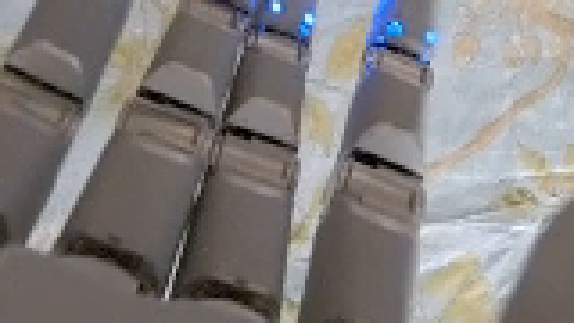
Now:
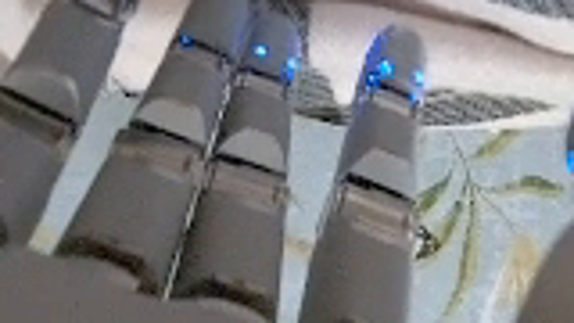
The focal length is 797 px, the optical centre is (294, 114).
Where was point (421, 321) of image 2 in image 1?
out of view
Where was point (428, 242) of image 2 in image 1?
out of view
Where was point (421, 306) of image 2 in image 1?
out of view
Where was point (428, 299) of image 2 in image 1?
out of view
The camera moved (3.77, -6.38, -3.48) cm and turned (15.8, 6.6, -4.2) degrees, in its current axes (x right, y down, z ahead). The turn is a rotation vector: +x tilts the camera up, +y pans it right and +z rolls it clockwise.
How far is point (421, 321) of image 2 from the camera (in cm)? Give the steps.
Match in image 1: out of view, so can't triangulate
Estimated depth ~ 49.0 cm
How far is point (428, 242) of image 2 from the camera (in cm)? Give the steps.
Match in image 1: out of view, so can't triangulate
Estimated depth ~ 50.2 cm
